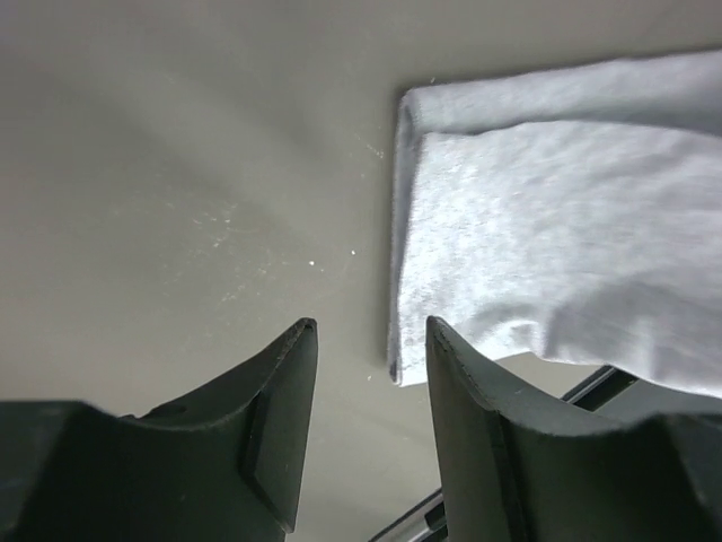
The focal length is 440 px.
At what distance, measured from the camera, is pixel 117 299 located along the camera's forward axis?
21.0cm

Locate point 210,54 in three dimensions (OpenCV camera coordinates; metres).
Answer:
(-0.058, -0.080, 0.161)

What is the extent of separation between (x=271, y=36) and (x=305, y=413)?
134 millimetres

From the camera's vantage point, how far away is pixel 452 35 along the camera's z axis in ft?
0.572

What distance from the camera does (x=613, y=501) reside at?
0.040 meters

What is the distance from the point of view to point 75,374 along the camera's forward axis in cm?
22.9

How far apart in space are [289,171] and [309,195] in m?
0.015

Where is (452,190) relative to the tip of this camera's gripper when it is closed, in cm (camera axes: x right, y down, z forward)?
(3.9, -5.7, 5.8)

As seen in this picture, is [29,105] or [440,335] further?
[29,105]

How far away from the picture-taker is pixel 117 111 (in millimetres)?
165

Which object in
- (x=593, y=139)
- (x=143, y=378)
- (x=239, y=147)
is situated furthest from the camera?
(x=143, y=378)

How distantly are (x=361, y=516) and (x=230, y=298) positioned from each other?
0.248 meters

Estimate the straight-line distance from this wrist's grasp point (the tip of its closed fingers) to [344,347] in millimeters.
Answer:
110

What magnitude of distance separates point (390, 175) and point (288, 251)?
2.39 inches

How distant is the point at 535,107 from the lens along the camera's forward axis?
19.3cm

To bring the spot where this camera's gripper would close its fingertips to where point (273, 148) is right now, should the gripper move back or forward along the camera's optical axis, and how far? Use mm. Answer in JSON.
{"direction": "forward", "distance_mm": 36}

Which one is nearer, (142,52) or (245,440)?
(245,440)

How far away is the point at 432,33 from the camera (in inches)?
6.78

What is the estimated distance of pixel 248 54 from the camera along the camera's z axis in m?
0.164

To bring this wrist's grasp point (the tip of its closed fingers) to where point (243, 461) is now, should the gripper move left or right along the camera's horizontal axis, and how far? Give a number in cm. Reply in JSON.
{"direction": "left", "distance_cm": 2.0}

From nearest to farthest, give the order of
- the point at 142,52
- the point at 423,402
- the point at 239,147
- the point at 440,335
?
the point at 440,335 → the point at 142,52 → the point at 239,147 → the point at 423,402

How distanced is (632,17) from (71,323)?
0.289 metres

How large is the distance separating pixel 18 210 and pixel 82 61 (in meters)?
0.069

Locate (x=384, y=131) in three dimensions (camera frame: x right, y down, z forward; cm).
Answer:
(0.7, -6.1, 19.1)

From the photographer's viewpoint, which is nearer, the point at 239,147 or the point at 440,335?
the point at 440,335

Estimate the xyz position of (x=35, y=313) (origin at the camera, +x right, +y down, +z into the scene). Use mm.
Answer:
(-156, 20, 205)

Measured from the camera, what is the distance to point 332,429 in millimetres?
296
